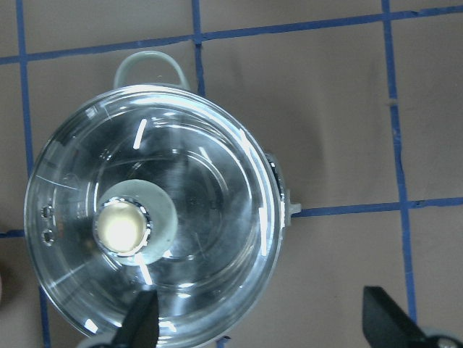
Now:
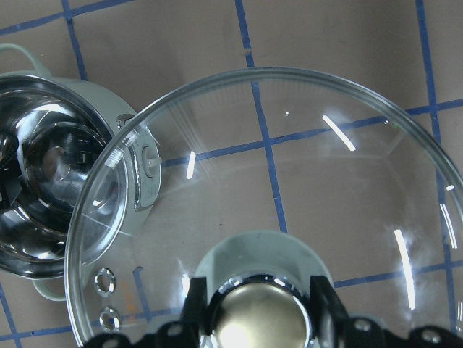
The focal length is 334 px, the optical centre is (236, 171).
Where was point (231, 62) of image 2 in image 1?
[373, 109]
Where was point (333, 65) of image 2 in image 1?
out of view
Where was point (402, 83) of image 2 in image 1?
out of view
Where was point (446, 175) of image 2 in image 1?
out of view
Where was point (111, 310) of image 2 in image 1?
out of view
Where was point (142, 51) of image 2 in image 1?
[275, 86]
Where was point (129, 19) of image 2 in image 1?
[266, 51]
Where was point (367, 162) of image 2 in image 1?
out of view
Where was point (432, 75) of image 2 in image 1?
out of view
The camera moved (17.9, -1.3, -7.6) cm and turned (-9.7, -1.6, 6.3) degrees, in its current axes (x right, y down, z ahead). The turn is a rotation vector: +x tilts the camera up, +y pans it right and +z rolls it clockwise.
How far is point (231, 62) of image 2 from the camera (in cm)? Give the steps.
In image 1: (373, 109)
Lens distortion: small
With the camera's turn undone = (373, 109) rotated by (9.7, 1.6, -6.3) degrees = (380, 30)
Disparity in x = 380 - 231 = 149 px
Pixels from centre = 380 - 236 = 144 px
Depth = (focal length * move right - pixels from centre * move ahead) / disparity = (334 * 17.9 - 144 * (-7.6)) / 149 = (5978.6 - (-1094.4)) / 149 = 7073 / 149 = 47.5 cm
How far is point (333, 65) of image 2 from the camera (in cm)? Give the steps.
In image 1: out of view, so can't triangulate
Depth: about 46.7 cm
